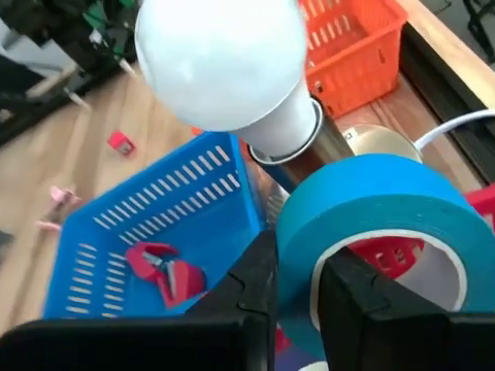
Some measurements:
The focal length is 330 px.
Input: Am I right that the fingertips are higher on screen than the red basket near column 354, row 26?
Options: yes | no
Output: no
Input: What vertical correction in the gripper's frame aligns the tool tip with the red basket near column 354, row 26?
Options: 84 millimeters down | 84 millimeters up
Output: 84 millimeters up
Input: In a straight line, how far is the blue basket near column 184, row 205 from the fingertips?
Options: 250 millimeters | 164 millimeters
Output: 164 millimeters
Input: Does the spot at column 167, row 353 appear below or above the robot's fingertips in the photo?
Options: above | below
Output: below
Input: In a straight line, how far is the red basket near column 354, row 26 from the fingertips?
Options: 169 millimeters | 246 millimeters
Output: 246 millimeters
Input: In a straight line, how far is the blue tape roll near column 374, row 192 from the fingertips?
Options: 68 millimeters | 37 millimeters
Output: 37 millimeters
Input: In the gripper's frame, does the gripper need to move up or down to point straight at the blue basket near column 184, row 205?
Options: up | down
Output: down
